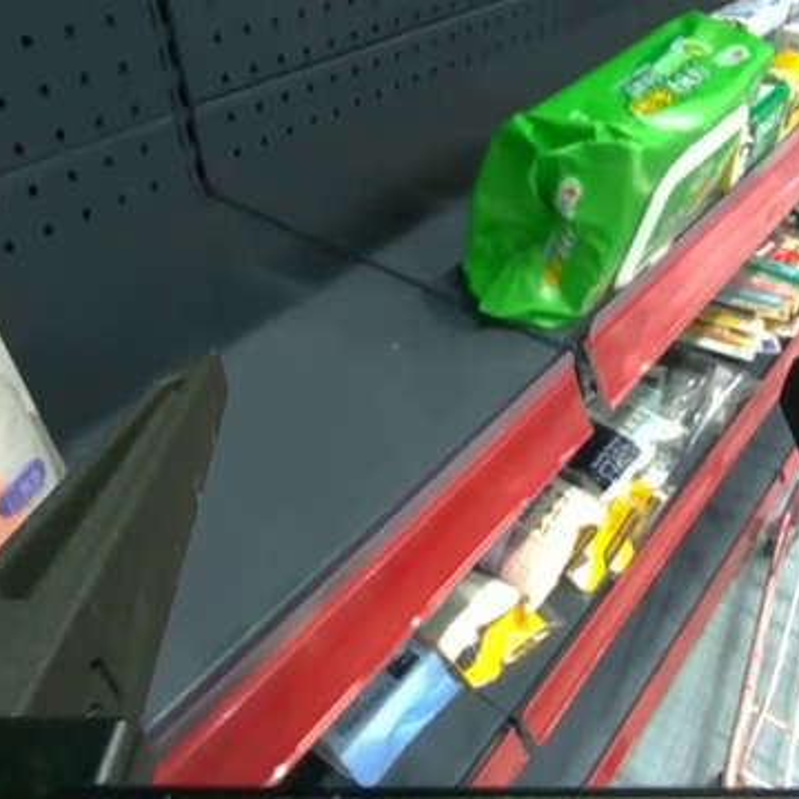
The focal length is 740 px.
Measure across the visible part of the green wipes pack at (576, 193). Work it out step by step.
Real size ≈ 19.9 cm
Opposite edges: (467, 276), (770, 48)
Size in the image = √((770 - 467)² + (276 - 48)²) = 379 px
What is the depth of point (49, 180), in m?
0.43
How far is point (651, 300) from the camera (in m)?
0.39
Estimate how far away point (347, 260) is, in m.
0.43
